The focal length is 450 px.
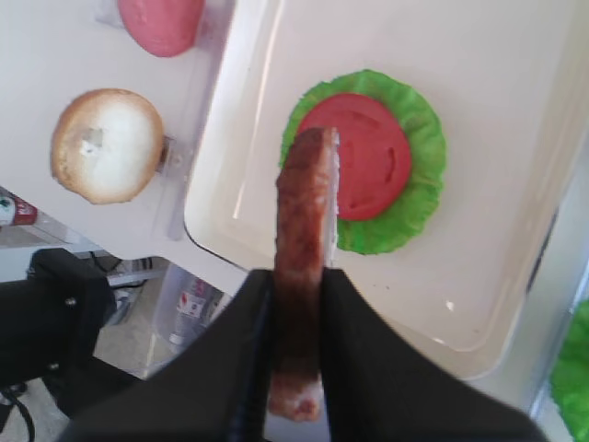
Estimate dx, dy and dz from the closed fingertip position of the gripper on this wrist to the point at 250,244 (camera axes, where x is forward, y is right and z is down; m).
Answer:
(0.250, -0.038, 0.006)

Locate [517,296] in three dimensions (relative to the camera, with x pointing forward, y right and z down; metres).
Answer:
(0.277, 0.135, 0.055)

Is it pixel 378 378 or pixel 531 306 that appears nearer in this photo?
pixel 378 378

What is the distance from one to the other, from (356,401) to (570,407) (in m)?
0.253

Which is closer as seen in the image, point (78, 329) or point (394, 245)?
point (394, 245)

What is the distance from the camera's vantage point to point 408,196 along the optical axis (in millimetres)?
285

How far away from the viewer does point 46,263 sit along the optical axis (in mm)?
482

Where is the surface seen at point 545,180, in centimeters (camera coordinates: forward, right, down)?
(27.0, 14.8, -1.5)

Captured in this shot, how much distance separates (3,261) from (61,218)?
1.892 feet

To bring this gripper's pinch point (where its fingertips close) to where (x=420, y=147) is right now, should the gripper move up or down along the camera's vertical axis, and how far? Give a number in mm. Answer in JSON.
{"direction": "up", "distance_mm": 62}

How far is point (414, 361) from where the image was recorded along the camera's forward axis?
75mm

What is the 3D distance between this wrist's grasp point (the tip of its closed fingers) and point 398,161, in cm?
17.9

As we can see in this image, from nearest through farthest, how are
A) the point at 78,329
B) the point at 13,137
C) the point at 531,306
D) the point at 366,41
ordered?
the point at 531,306, the point at 366,41, the point at 78,329, the point at 13,137

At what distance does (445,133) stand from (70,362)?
426 mm

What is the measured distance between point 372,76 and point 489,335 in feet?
0.595

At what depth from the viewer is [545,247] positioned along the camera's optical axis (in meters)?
0.272

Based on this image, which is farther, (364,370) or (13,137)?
(13,137)

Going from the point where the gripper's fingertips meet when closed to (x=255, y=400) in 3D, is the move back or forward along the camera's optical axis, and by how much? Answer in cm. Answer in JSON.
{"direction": "back", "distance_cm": 4.3}

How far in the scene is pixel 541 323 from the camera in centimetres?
27.4

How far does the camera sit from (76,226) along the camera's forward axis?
1.553ft

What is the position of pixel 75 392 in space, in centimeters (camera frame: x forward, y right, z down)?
(45.9, -22.5, 18.9)

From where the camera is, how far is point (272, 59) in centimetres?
35.9

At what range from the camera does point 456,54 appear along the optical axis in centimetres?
29.2

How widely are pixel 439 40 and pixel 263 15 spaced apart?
141mm

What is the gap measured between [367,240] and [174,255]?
198 mm

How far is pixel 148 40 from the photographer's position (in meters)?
0.343

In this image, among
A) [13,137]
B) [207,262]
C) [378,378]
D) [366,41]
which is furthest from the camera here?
[13,137]
